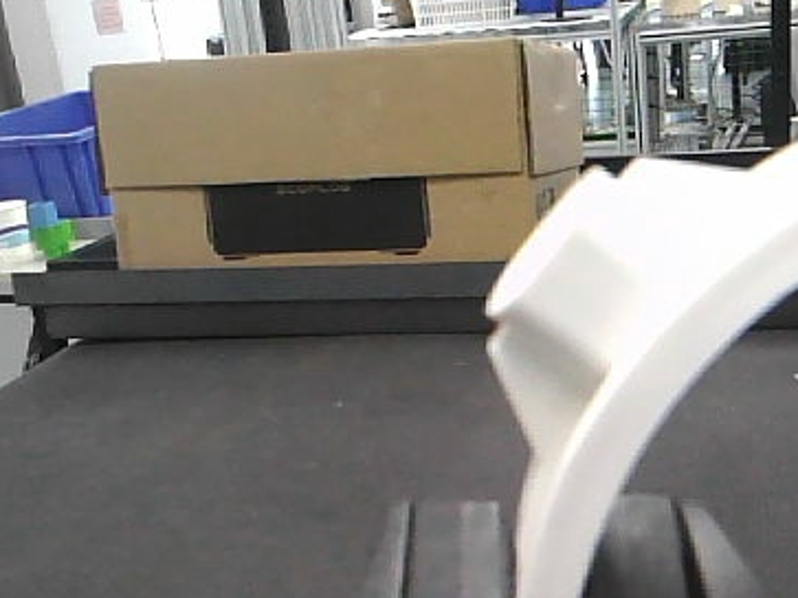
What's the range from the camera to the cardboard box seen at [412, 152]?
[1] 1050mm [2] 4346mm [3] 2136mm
[1]
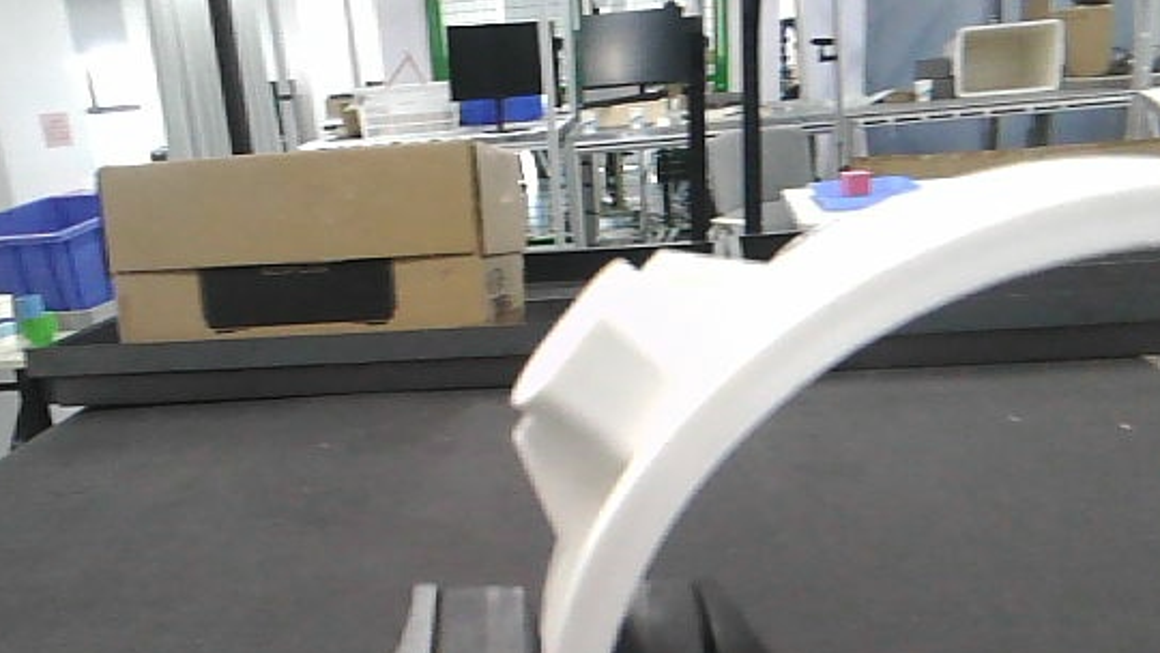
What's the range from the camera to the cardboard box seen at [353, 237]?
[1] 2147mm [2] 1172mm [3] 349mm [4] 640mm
[2]
